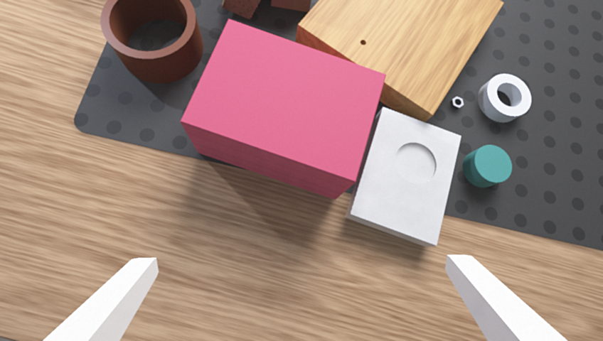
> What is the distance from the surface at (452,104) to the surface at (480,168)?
roughly 8.8 cm
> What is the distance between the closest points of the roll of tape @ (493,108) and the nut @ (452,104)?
roughly 2.5 cm
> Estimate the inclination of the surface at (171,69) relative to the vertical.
roughly 0°
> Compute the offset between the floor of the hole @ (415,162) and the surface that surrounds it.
roughly 0.4 cm
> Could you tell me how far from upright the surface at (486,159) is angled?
roughly 90°
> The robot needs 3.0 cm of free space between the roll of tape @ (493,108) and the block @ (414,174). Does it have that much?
yes
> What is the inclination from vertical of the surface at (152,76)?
roughly 0°
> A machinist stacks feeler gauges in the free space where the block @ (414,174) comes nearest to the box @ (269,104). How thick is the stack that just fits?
roughly 1.6 cm
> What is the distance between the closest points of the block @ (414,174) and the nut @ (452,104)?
roughly 4.4 cm
